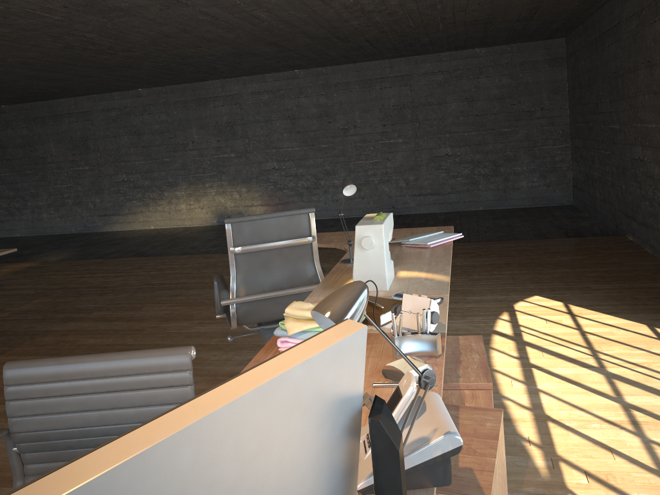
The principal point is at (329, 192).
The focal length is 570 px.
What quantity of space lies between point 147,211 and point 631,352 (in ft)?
29.9

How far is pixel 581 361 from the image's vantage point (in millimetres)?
3119

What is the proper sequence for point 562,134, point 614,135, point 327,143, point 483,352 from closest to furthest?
point 483,352 < point 614,135 < point 562,134 < point 327,143

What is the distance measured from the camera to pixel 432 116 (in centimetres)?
933

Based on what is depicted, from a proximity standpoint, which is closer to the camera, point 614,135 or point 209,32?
point 209,32

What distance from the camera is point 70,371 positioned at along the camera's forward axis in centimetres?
143

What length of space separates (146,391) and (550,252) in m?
5.02

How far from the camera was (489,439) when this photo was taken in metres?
1.42

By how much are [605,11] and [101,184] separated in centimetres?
889

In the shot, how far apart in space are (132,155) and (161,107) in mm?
1079

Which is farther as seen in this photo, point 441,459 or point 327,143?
point 327,143

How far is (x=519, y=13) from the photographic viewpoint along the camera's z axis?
20.9 feet

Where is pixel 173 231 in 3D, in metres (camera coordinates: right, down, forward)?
(-2.79, 0.69, 10.16)

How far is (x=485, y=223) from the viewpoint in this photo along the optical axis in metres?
8.07

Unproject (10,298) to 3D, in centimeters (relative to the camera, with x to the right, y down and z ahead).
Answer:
(-326, 109, 582)

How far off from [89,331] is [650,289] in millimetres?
4304

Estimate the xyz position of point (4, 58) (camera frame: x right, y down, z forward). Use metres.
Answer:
(-3.55, -1.46, 6.21)

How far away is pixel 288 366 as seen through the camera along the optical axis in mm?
590

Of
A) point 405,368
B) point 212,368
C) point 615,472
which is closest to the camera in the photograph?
point 405,368

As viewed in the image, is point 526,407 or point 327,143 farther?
point 327,143

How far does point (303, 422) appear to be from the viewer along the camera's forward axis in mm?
622

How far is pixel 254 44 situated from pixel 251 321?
4754mm

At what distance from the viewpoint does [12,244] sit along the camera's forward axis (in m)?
10.3
